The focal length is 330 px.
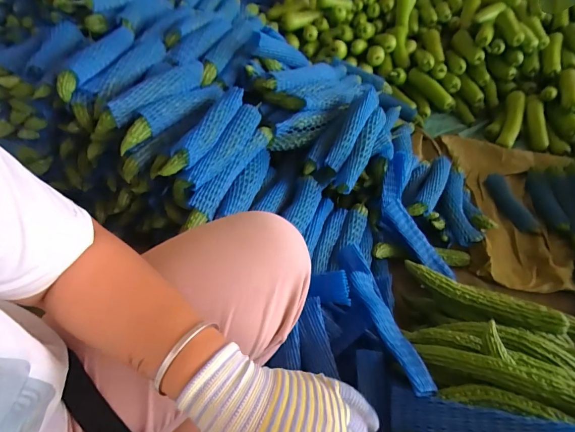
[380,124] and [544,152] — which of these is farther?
[544,152]

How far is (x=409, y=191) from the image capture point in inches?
35.57

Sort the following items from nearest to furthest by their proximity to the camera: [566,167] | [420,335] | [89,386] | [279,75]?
[89,386] < [420,335] < [279,75] < [566,167]

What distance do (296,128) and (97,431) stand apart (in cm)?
65.0

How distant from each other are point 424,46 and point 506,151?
0.625 m

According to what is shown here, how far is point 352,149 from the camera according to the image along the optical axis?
775 mm

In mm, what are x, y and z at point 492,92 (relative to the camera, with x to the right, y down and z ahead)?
(815, -494, 1330)

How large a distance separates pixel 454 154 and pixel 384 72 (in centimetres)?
50.0

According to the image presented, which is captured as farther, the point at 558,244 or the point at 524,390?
the point at 558,244

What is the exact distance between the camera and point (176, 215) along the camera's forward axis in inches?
28.50

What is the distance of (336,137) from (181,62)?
1.274 feet

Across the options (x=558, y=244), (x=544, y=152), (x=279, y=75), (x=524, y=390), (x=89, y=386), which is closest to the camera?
(x=89, y=386)

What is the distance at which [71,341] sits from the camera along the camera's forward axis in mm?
329

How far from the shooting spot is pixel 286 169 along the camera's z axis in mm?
831

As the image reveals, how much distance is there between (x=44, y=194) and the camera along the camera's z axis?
0.859 ft

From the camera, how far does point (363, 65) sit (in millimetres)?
1390

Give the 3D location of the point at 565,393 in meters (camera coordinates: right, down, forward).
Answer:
(0.383, 0.244, 0.460)

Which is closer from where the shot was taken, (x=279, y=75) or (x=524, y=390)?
(x=524, y=390)

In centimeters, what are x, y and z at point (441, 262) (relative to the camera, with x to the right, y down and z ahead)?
(36.2, 10.9, 78.6)

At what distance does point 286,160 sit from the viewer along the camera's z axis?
2.675ft

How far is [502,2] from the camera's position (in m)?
1.374

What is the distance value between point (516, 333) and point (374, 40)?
3.932ft

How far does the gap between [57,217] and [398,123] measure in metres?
1.187
